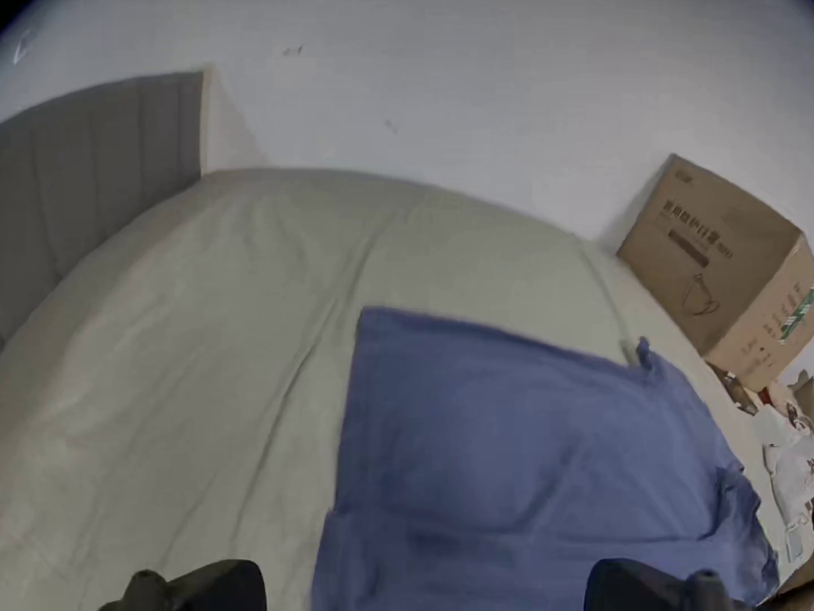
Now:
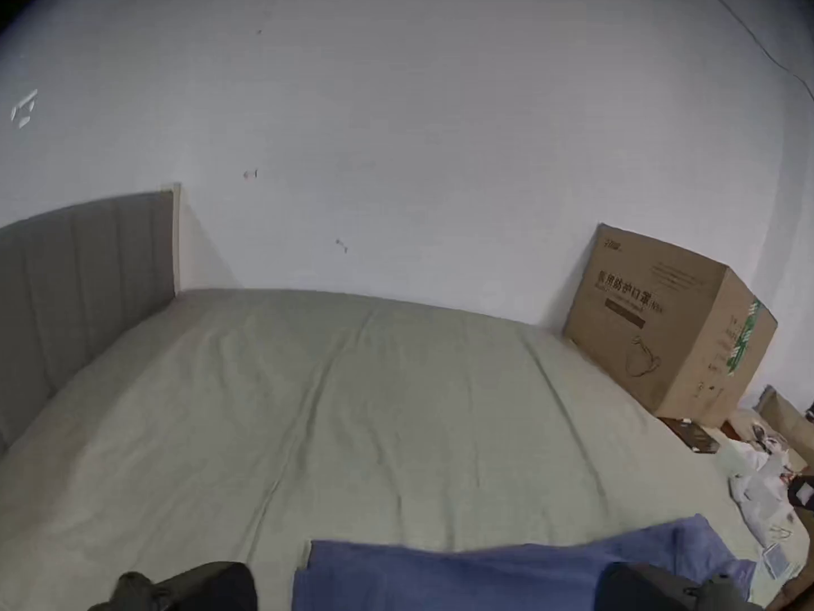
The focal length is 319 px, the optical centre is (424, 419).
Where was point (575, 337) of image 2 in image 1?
[631, 260]
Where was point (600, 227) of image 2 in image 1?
[672, 157]
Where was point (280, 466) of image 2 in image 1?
[312, 338]
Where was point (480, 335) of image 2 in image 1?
[536, 236]
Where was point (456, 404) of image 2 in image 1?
[513, 297]
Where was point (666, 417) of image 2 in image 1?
[715, 365]
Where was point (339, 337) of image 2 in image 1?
[384, 216]
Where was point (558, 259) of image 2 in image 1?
[624, 178]
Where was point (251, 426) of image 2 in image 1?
[279, 295]
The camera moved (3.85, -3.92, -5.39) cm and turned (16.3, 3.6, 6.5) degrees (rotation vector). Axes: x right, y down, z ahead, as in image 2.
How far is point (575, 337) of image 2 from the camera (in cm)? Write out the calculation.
Same point in image 1: (631, 260)
Lens distortion: too large to triangulate
Depth by eye ≈ 117.3 cm
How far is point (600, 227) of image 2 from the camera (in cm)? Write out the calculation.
Same point in image 1: (672, 157)
Lens distortion: too large to triangulate
Depth by eye ≈ 98.9 cm
